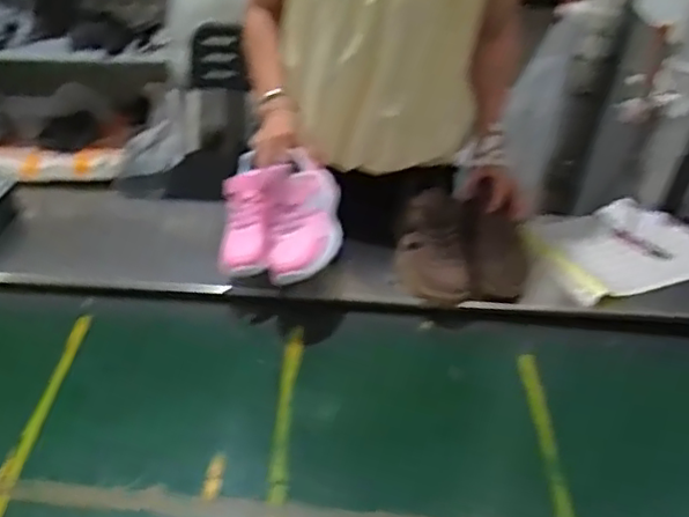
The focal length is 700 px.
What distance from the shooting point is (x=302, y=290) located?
1119 mm

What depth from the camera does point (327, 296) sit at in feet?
3.63

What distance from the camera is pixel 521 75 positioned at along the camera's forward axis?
1.61 metres

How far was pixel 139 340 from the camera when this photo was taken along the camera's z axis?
1023mm

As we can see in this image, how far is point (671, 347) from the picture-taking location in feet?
3.57

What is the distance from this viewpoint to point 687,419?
1021 mm

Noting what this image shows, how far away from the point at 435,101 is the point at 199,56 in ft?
2.37

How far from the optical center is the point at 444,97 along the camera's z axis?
1.13 m

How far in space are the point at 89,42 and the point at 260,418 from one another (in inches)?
64.14

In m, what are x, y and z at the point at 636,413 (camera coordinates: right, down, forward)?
(0.400, 0.220, 1.047)

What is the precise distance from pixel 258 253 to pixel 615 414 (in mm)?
559

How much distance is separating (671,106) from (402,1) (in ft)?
1.44

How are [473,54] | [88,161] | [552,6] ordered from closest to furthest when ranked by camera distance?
[473,54] < [552,6] < [88,161]

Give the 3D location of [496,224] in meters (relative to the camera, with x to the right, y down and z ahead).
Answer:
(0.227, -0.048, 1.145)

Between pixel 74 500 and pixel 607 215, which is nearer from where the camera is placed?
pixel 74 500

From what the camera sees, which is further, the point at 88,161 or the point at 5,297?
the point at 88,161

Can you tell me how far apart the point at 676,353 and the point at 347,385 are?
501 mm

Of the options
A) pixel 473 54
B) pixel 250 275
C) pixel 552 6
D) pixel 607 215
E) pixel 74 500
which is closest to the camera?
pixel 74 500

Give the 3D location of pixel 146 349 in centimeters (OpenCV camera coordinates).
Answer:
(-29.7, 13.6, 101.5)

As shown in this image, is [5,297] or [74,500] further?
[5,297]

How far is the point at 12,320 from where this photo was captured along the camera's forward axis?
1.07 m

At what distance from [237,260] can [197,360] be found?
0.530 ft

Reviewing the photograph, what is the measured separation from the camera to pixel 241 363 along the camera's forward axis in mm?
1009
